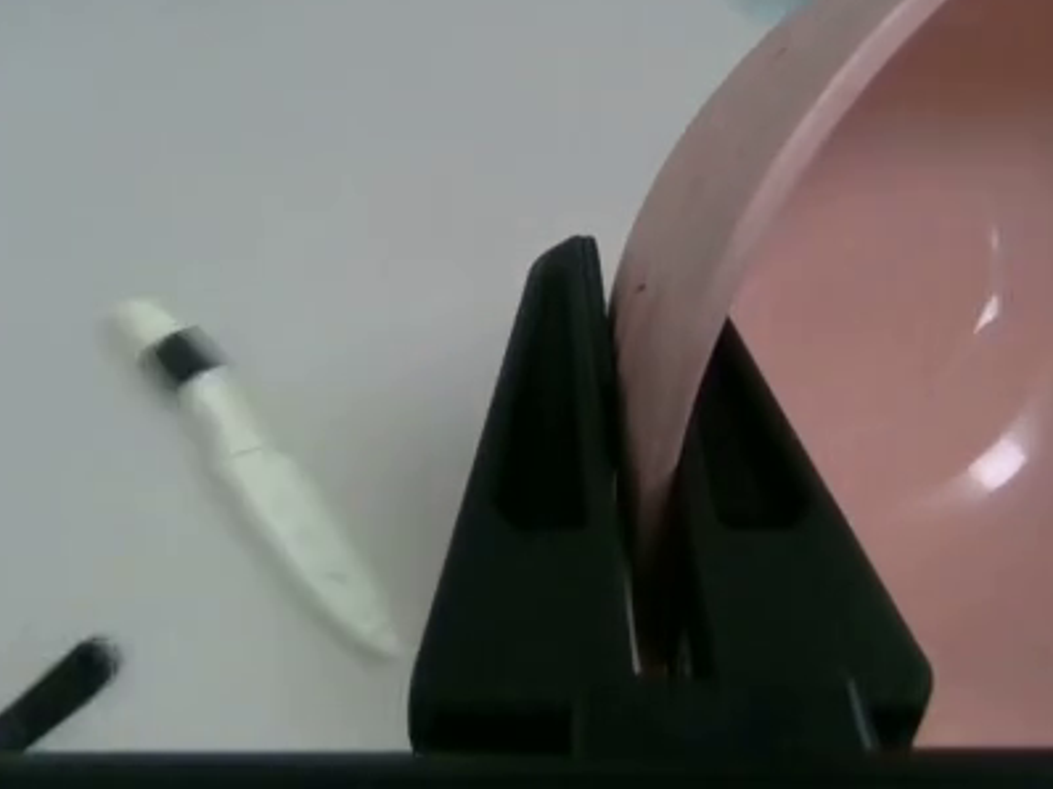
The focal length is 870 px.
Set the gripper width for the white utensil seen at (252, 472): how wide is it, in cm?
3.0
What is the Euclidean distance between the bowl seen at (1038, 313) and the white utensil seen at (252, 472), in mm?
322
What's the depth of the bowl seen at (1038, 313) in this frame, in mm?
156
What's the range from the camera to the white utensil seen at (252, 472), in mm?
381
